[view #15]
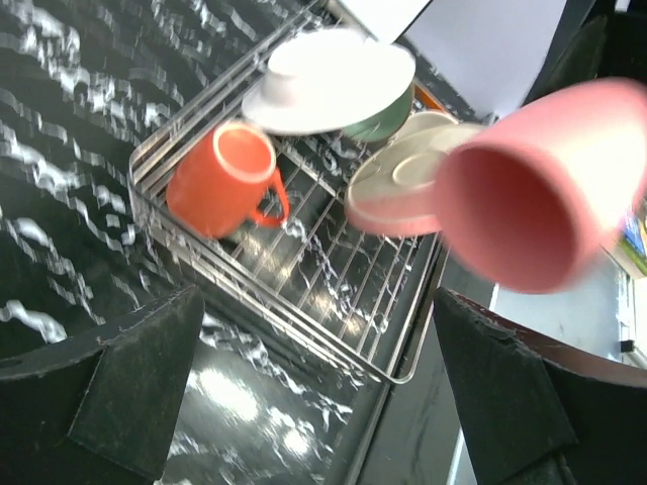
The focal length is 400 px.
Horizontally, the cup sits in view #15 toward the left.
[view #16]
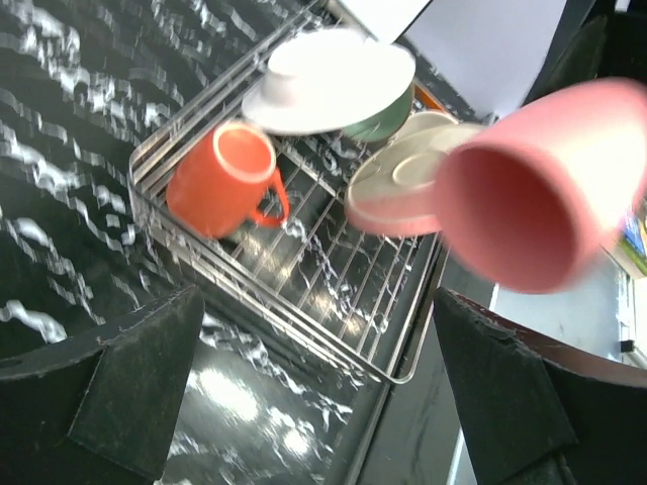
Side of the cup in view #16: left.
